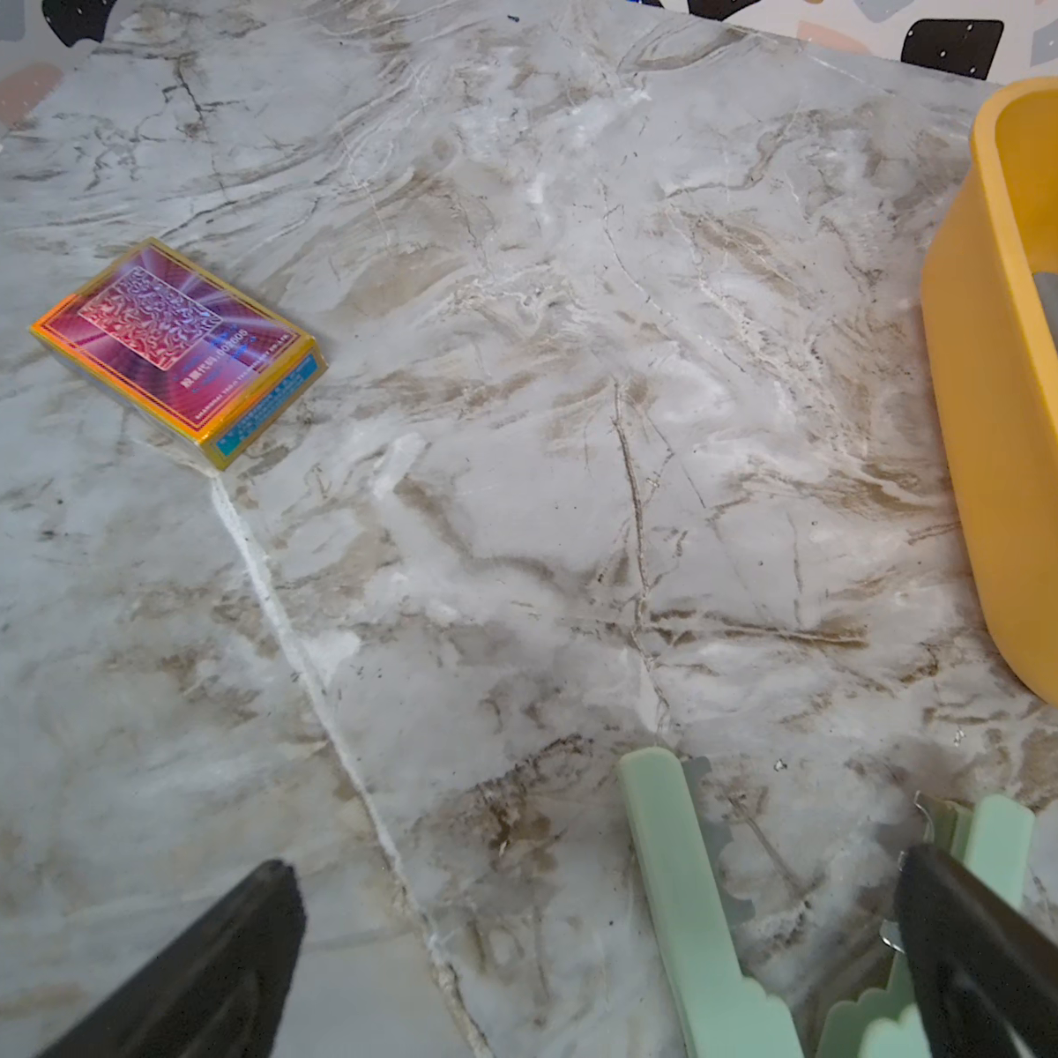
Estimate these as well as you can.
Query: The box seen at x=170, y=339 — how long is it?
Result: About 9.2 cm.
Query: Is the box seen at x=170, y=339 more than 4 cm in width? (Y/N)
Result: Y.
